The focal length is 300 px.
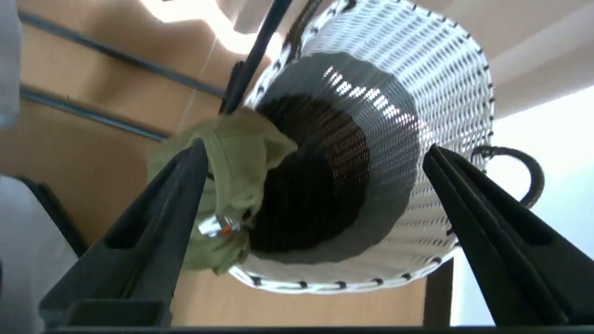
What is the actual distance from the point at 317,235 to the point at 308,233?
36mm

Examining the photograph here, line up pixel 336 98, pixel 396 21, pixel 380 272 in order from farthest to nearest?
pixel 336 98, pixel 396 21, pixel 380 272

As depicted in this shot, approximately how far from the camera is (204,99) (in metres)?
0.768

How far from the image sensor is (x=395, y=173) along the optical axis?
623mm

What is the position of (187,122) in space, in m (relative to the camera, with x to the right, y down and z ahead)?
(-0.275, -0.113, 0.745)

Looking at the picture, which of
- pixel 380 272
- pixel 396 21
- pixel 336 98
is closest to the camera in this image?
pixel 380 272

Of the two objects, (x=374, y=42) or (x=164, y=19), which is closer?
(x=374, y=42)

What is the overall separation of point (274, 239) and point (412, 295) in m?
0.451

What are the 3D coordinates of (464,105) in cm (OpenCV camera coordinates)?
(28.9, -11.0, 52.0)

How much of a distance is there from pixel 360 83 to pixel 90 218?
0.646 metres

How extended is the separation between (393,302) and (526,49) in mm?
702

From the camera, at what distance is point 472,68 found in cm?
52.3

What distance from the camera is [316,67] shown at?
620 millimetres

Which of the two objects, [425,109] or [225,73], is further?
[225,73]

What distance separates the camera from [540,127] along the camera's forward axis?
0.752 metres

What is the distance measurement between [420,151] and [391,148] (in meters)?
0.091

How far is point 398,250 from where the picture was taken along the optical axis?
42.6 centimetres

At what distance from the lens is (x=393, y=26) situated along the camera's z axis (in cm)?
51.7

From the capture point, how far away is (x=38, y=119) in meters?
0.585

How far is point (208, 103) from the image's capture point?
0.772 meters

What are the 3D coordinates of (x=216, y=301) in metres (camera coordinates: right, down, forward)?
(-0.179, 0.294, 0.654)

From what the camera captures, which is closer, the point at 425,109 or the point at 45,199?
the point at 45,199
